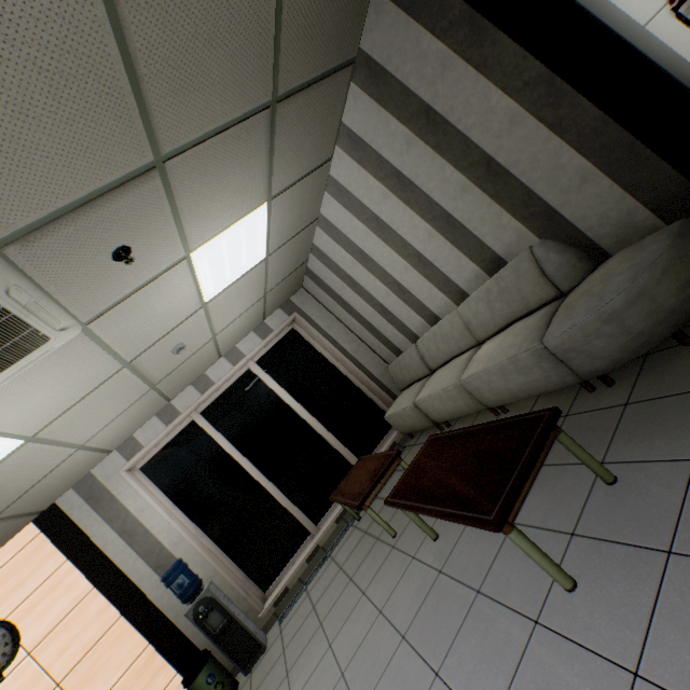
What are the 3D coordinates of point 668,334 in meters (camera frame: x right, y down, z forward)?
(2.11, -0.07, 2.25)

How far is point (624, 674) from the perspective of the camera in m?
1.30

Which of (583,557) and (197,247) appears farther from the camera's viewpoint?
(197,247)

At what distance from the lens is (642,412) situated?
2.18 m

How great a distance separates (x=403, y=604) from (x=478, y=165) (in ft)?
11.9

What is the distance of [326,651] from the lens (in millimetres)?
3123

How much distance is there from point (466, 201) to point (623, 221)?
122 centimetres

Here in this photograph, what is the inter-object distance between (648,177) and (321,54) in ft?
8.01

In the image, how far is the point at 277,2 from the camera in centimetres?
203

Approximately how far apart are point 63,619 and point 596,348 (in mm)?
6498

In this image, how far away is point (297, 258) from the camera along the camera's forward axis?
5238 millimetres

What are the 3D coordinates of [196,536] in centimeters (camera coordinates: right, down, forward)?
(-213, 275, 496)

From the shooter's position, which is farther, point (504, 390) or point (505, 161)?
point (504, 390)

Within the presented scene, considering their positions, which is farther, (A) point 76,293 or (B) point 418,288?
(B) point 418,288

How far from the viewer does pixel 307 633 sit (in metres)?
3.68

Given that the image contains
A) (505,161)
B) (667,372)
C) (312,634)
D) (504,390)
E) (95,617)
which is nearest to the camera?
(667,372)

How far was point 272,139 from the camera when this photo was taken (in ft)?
9.39

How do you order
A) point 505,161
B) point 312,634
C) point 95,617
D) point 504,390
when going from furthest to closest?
1. point 95,617
2. point 312,634
3. point 504,390
4. point 505,161

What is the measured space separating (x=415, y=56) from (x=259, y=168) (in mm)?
1500

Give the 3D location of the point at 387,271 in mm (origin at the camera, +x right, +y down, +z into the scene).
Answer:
(571, -990, 4625)

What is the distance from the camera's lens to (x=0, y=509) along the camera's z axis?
3.64m

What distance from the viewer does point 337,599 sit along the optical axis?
3.69 metres

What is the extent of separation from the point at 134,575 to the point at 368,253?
5274 millimetres
